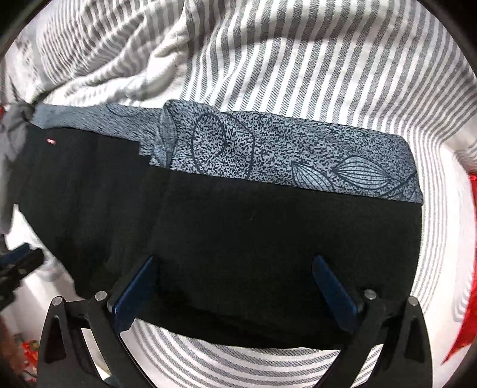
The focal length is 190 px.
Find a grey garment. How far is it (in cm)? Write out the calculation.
Position in the image: (187, 136)
Edges: (225, 177), (235, 111)
Size in the image = sqrt((235 - 225)^2 + (177 - 111)^2) = 67 px
True size: about 5.2 cm
Distance from the camera = focal length * true size / size in the image = 190 * 5.2 / 67 = 14.7 cm
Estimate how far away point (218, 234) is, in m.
0.14
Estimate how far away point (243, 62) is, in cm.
14.7
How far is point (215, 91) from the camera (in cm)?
16.8
